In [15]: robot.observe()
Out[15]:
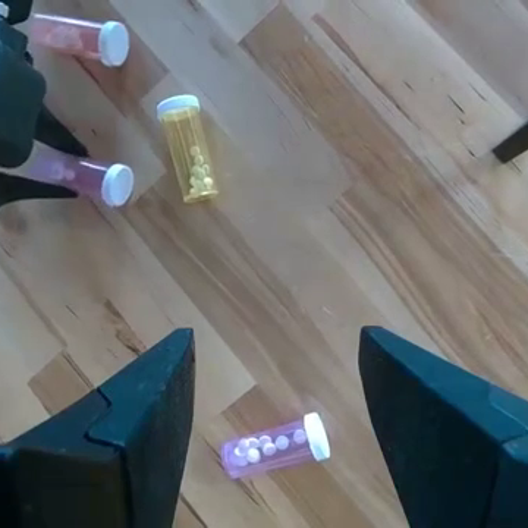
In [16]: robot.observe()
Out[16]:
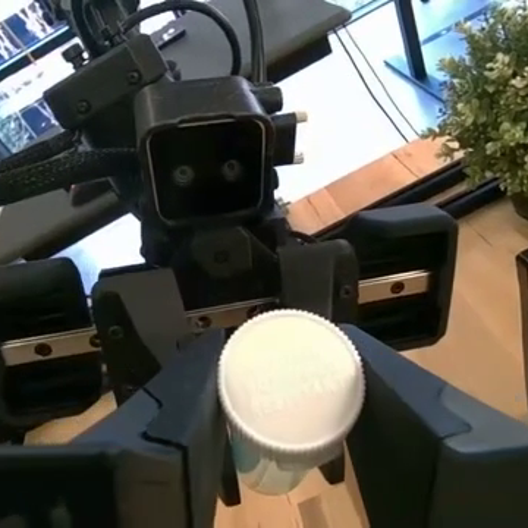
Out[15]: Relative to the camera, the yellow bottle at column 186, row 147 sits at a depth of 30.8cm.
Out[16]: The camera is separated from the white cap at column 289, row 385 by 8.4cm.
